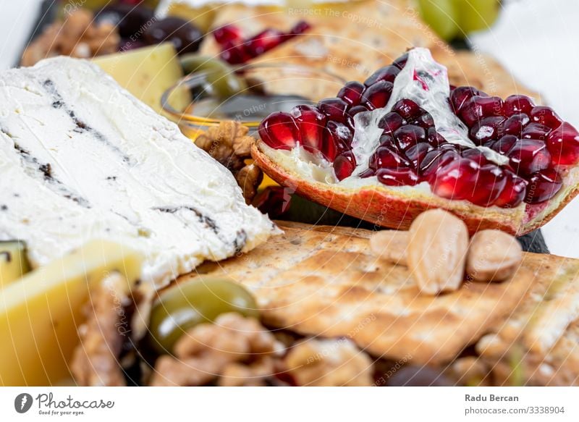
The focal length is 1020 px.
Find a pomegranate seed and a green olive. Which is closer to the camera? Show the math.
Pomegranate seed: pixel (454, 179), depth ≈ 22.9 cm
Green olive: pixel (195, 307), depth ≈ 20.7 cm
Comparison: 20.7 < 22.9
Closer to the camera: green olive
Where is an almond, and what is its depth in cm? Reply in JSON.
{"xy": [437, 251], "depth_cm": 21.2}
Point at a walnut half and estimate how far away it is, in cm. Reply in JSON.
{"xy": [233, 154], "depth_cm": 26.8}
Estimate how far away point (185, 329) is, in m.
0.20
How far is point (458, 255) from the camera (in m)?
0.21
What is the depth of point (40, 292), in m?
0.20
